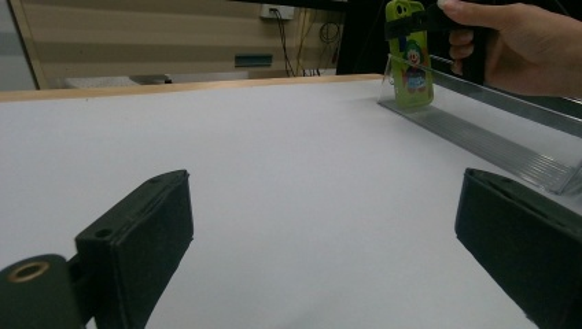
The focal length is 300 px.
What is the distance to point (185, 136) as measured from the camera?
29.8 centimetres

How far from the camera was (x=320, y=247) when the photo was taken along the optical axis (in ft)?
0.64

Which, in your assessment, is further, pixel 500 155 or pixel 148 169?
pixel 500 155

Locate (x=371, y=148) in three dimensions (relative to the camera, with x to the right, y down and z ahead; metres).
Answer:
(0.087, -0.018, 0.327)

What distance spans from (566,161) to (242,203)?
312 millimetres

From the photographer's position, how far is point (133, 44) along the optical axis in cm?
124.2

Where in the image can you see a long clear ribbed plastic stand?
[474,137]

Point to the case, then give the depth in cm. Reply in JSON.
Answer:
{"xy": [409, 58], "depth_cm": 41.0}

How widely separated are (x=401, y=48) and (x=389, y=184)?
237mm

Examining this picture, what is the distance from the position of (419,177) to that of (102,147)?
29.3 centimetres

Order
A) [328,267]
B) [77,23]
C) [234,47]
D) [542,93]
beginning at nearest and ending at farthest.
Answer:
[328,267], [542,93], [77,23], [234,47]

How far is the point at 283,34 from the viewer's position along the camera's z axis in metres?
1.56

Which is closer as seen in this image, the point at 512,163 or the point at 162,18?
the point at 512,163

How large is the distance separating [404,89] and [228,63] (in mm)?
1254

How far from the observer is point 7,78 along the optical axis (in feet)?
3.52

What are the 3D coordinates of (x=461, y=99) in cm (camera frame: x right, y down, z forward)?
(20.3, -7.8, 35.4)

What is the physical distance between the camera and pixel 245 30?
145.1 centimetres

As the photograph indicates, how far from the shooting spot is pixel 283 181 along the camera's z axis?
0.25 m

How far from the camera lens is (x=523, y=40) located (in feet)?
0.96
